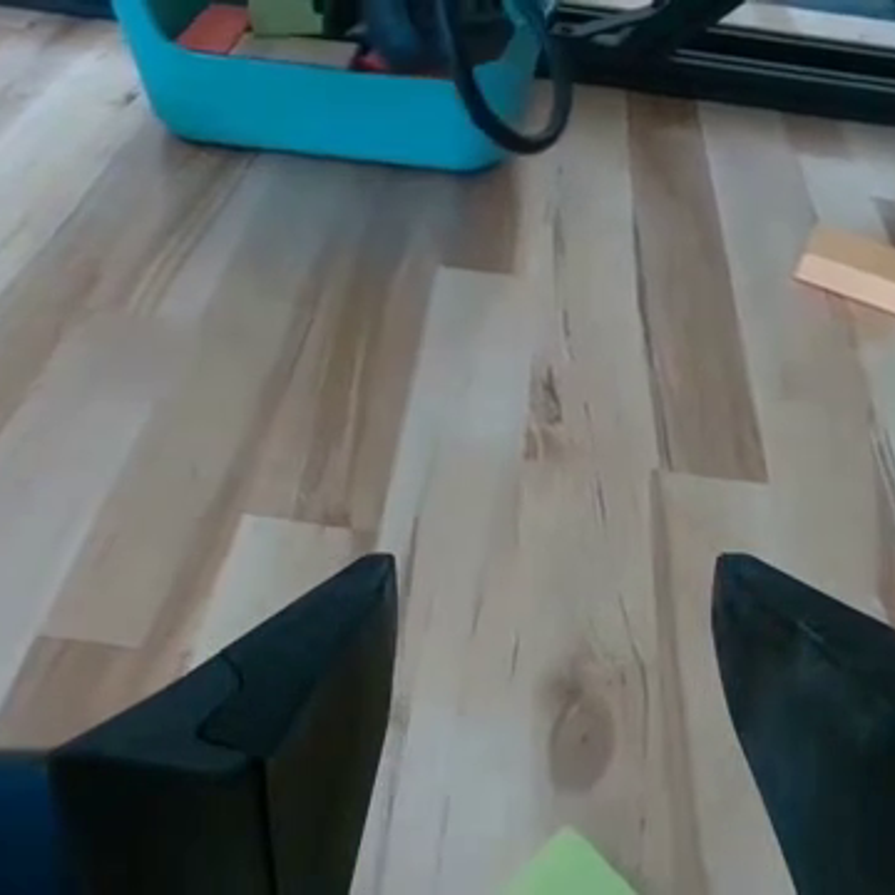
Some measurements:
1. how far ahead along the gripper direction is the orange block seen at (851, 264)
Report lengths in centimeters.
Looks like 27.2 centimeters.
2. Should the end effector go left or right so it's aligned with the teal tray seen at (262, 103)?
The teal tray seen at (262, 103)? left.
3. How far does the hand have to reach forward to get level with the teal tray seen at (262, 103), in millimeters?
Approximately 304 millimeters.
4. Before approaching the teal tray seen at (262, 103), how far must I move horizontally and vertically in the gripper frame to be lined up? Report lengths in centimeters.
You'd move 11.6 centimeters left and 8.1 centimeters up.
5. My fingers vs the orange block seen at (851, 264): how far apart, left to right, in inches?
5.9 inches right, roughly.
